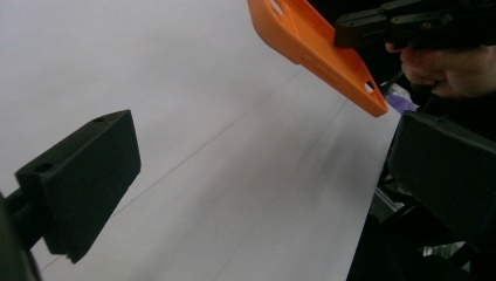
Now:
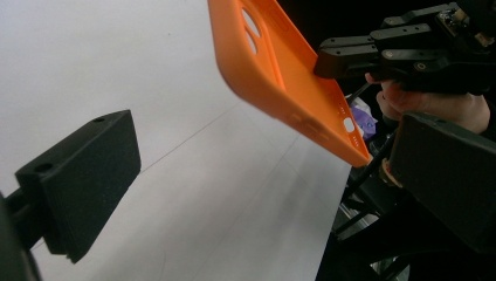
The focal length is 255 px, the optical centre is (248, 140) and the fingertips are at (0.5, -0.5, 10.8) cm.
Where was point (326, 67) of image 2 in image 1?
[343, 38]
